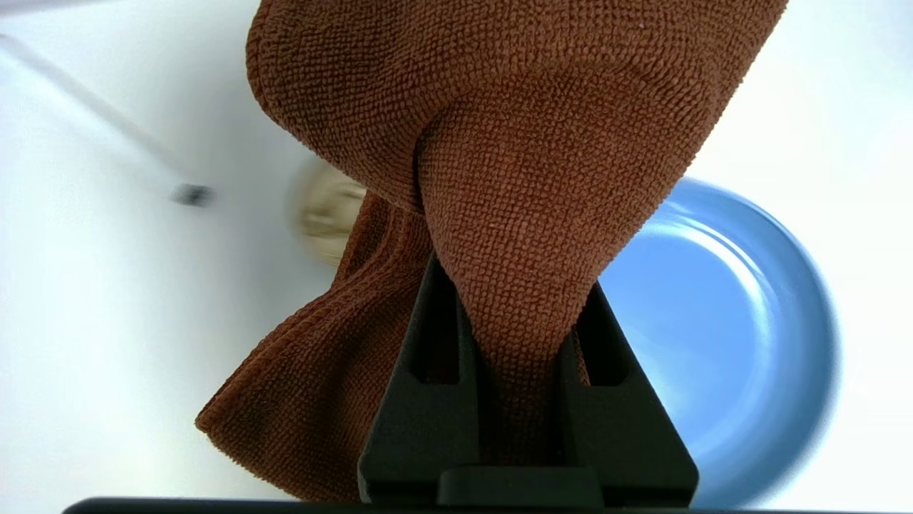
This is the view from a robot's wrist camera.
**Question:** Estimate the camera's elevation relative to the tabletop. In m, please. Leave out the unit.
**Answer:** 0.291

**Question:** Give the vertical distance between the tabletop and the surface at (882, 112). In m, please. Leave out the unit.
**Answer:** 0.000

